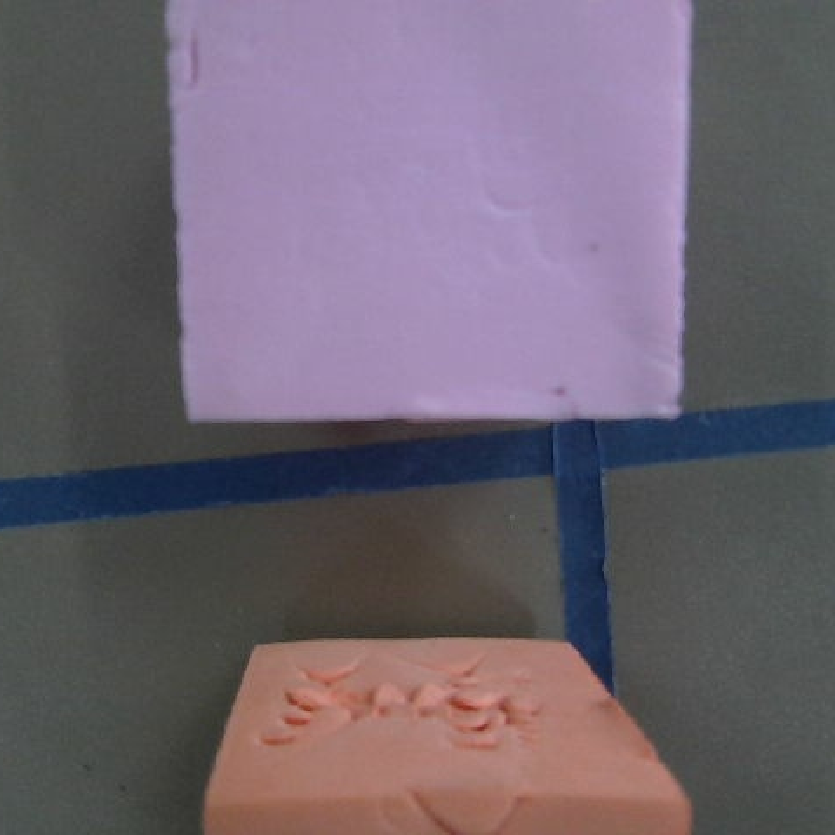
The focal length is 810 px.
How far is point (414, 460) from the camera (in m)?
0.16
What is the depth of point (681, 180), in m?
0.10
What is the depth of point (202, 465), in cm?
16.1
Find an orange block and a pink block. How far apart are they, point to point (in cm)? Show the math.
Orange block: at (446, 748), depth ~ 11.3 cm
Pink block: at (428, 209), depth ~ 9.9 cm
Offset across the image ~ 7.2 cm
Depth offset = 11.3 - 9.9 = 1.4 cm
Total distance = sqrt(offset across the image**2 + depth offset**2) = sqrt(7.2**2 + 1.4**2) = 7.3 cm
